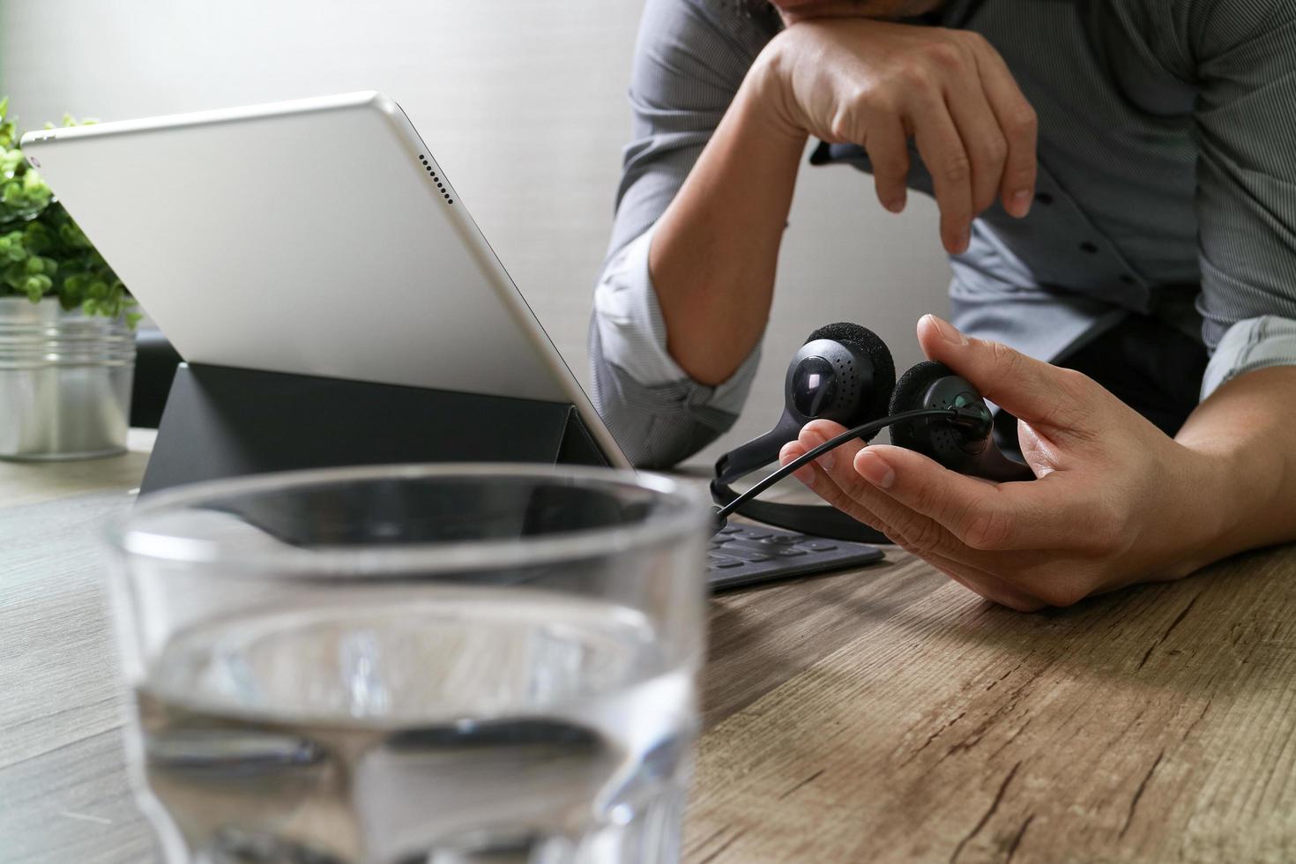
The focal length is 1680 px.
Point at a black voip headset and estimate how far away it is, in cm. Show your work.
Position in the image: (862, 405)
Endpoints: (717, 465), (979, 395)
Size in pixels = sqrt((979 - 717)**2 + (465 - 395)**2) = 271 px
Physical size ~ 12.6 cm
Distance = focal length * physical size / size in pixels = 1680 * 12.6 / 271 = 78.1 cm
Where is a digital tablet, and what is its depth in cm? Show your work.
Position in the image: (308, 248)
Endpoints: (27, 134), (623, 460)
Size in pixels = sqrt((623 - 27)**2 + (460 - 134)**2) = 679 px
Physical size ~ 30.7 cm
Distance = focal length * physical size / size in pixels = 1680 * 30.7 / 679 = 76.0 cm
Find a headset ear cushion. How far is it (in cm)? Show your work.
Position in the image: (874, 356)
Endpoints: (843, 322), (885, 412)
Size in pixels = sqrt((885 - 843)**2 + (412 - 322)**2) = 99 px
Physical size ~ 4.7 cm
Distance = focal length * physical size / size in pixels = 1680 * 4.7 / 99 = 79.8 cm
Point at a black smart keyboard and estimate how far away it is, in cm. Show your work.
Position in the image: (777, 556)
Endpoints: (708, 558), (882, 552)
Size in pixels = sqrt((882 - 708)**2 + (558 - 552)**2) = 174 px
Physical size ~ 8.6 cm
Distance = focal length * physical size / size in pixels = 1680 * 8.6 / 174 = 83.0 cm
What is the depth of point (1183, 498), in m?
0.772
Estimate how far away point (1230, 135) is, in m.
1.016
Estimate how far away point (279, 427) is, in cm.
83.3
